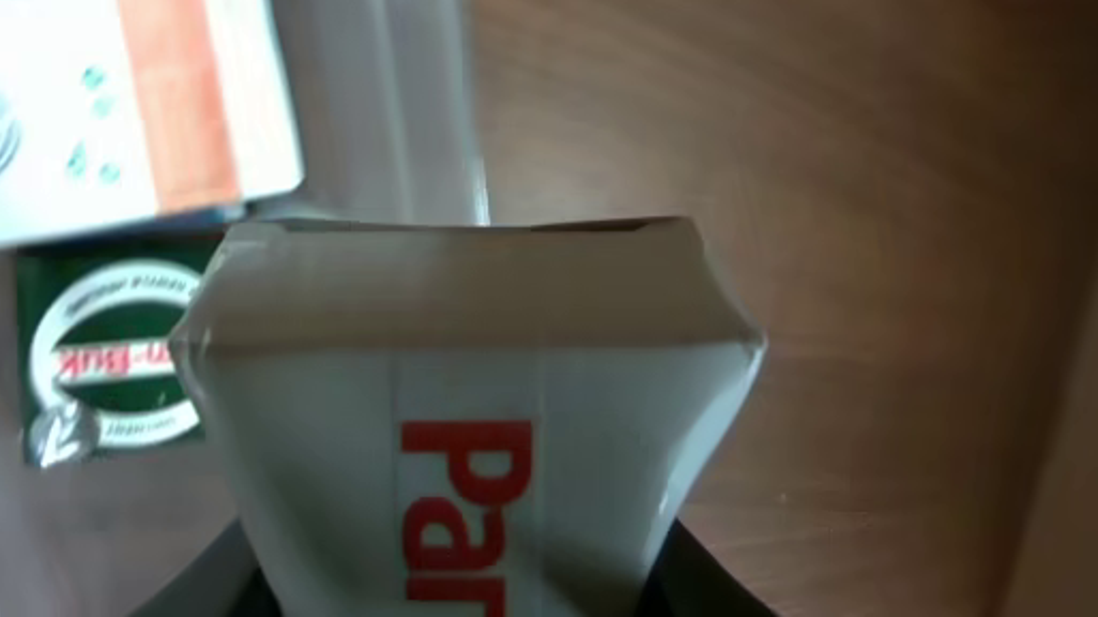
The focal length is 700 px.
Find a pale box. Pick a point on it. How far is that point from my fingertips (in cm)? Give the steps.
Where the fingertips would meet: pixel (456, 479), depth ≈ 9.5 cm
Pale box: pixel (463, 405), depth ≈ 5.7 cm
Ahead = object depth - fingertip depth = 5.7 - 9.5 = -3.8 cm
Right of the fingertips ≈ 0.1 cm
Down from the fingertips ≈ -2.0 cm
Total distance = √(ahead² + right² + down²) = √((-3.8)² + 0.1² + (-2.0)²) = 4.3 cm
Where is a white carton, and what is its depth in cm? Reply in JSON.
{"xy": [58, 39], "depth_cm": 13.5}
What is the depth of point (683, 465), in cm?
6.0
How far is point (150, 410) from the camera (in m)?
0.207
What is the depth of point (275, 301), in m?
0.061
